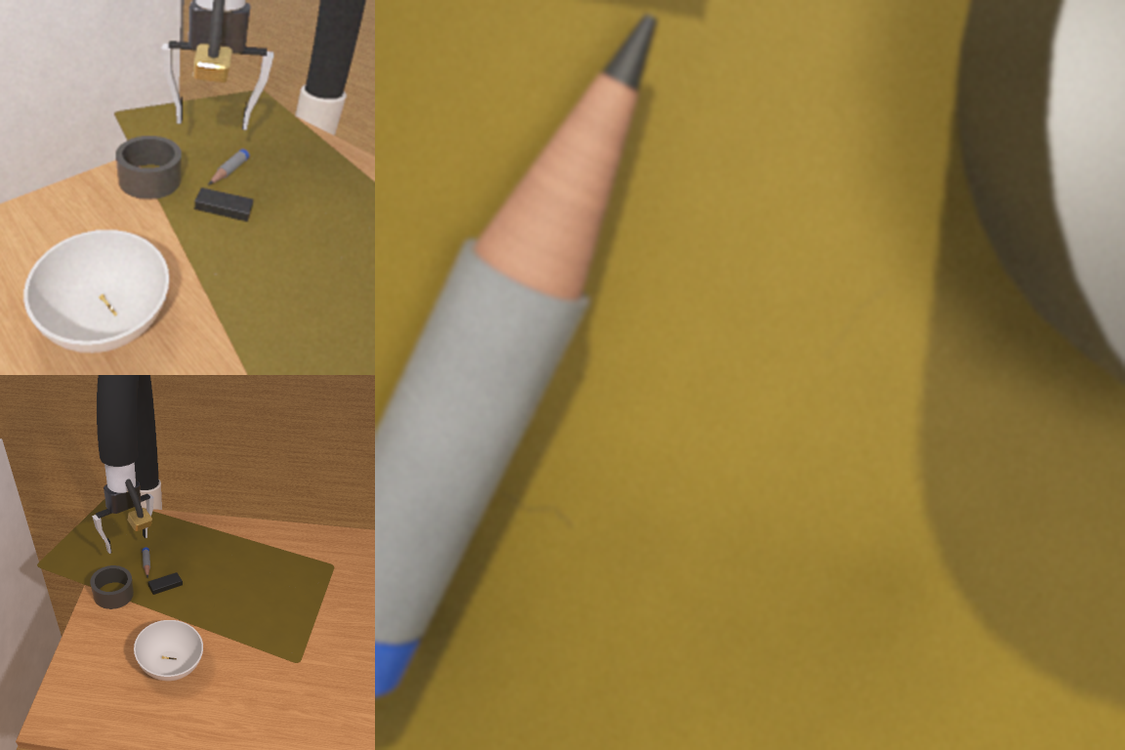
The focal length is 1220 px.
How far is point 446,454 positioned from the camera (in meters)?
0.164

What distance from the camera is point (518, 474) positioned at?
0.606ft

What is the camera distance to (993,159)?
156 millimetres

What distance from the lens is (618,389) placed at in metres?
0.182

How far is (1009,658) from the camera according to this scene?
19.5 centimetres

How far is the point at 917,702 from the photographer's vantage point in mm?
197
